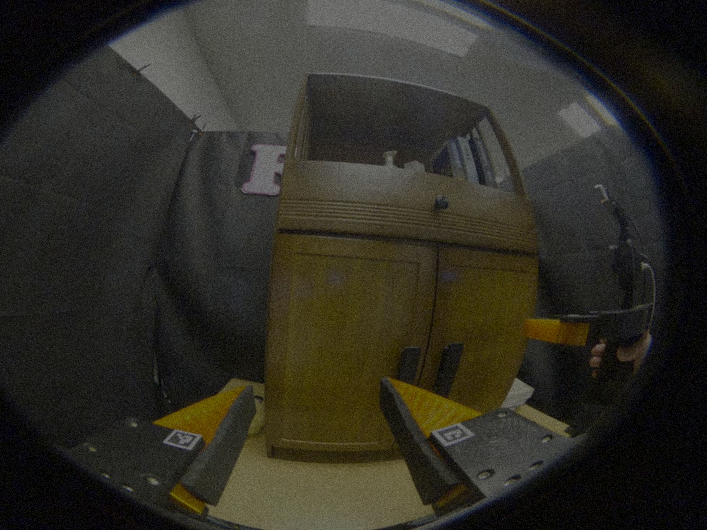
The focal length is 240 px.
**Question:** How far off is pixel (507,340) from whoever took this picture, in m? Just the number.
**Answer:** 0.426

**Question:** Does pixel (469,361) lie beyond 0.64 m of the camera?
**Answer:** No.

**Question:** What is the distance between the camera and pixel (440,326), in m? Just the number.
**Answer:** 0.399

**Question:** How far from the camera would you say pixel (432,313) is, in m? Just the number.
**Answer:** 0.402

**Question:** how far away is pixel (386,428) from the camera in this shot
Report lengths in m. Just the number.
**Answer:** 0.375

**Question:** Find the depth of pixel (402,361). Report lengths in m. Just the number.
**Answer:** 0.375

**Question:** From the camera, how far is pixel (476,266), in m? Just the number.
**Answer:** 0.416

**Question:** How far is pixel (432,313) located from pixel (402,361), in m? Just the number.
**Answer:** 0.109

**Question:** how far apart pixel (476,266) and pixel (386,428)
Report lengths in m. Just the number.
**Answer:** 0.408

